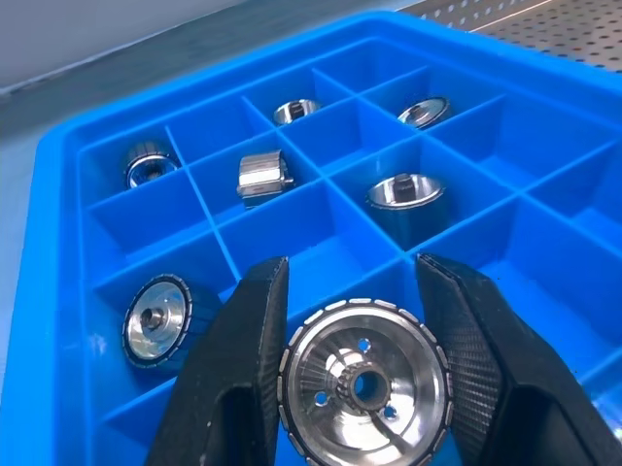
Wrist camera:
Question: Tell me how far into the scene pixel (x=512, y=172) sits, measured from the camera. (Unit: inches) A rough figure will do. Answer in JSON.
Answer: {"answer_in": 8}

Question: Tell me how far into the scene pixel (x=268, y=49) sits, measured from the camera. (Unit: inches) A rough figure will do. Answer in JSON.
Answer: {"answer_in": 10}

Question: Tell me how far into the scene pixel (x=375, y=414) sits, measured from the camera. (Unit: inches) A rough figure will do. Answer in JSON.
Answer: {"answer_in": 4}

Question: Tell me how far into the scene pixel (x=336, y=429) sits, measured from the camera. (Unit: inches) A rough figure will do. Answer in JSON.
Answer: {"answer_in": 4}

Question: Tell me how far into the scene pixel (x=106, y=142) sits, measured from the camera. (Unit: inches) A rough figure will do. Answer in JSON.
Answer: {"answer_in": 9}

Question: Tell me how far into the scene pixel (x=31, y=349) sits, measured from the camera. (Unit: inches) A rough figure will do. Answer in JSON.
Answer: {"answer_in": 4}

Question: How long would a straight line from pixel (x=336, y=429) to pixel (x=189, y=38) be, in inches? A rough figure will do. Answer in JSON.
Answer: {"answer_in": 21}

